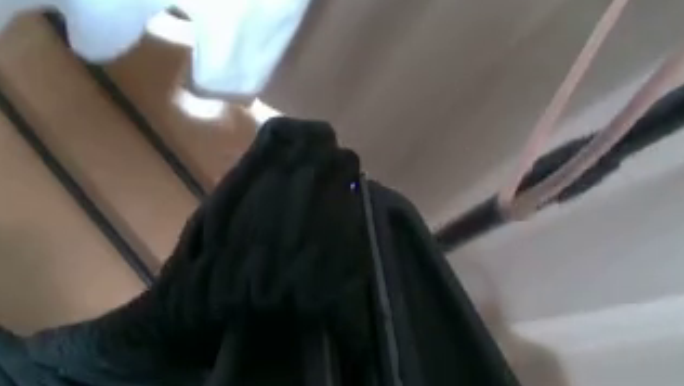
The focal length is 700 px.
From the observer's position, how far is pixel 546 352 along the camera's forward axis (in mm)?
1165

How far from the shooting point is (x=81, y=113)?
1191 millimetres

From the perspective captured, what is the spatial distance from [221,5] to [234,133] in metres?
0.488

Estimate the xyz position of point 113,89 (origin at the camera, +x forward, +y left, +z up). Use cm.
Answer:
(121.8, 40.2, 18.0)

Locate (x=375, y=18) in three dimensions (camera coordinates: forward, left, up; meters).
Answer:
(0.913, -0.040, 0.220)

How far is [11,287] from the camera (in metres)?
1.065

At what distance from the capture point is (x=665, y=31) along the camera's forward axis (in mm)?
640

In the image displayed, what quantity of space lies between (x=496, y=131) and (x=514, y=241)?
0.254 metres

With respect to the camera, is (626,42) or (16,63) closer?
(626,42)

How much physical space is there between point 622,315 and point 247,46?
577 millimetres

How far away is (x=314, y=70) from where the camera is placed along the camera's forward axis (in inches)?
44.78

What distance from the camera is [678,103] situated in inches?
14.97

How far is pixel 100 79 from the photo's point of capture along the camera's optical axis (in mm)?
1217

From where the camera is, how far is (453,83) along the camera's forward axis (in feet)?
3.035

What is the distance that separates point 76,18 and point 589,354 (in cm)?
86.3

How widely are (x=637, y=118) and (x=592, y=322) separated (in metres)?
0.635

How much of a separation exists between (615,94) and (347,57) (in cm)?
40.9

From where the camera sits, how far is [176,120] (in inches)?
49.18

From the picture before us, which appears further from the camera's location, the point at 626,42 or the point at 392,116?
the point at 392,116

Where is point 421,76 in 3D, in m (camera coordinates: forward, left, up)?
(0.914, -0.097, 0.145)
